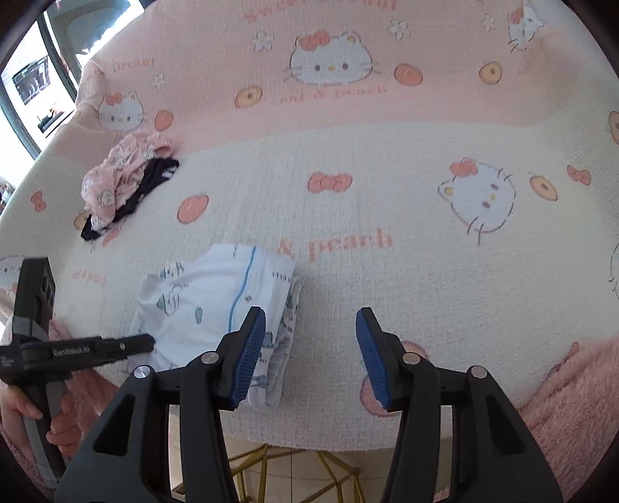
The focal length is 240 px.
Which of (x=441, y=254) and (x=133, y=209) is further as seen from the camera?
(x=133, y=209)

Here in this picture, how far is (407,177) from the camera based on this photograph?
0.258 meters

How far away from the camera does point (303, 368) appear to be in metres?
0.176

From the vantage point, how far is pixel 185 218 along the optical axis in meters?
0.300

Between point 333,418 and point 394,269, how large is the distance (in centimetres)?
13.6

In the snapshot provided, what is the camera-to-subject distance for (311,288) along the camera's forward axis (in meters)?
0.210

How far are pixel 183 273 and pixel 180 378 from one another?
16.0cm

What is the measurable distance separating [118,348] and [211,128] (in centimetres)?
46.0

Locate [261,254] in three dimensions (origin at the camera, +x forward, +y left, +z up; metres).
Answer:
(0.192, 0.037, 0.002)

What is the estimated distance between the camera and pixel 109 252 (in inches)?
12.25

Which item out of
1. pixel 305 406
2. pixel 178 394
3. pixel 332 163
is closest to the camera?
pixel 178 394

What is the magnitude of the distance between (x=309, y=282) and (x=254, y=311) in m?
0.106

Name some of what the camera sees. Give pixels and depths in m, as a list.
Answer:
- cartoon-cat blanket (425, 232): 0.216 m

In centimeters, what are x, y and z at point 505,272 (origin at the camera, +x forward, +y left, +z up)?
(17.4, -19.5, -1.5)

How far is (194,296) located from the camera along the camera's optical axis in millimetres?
193

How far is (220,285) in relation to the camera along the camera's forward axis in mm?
189

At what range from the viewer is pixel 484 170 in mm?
242

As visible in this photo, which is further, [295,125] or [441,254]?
[295,125]
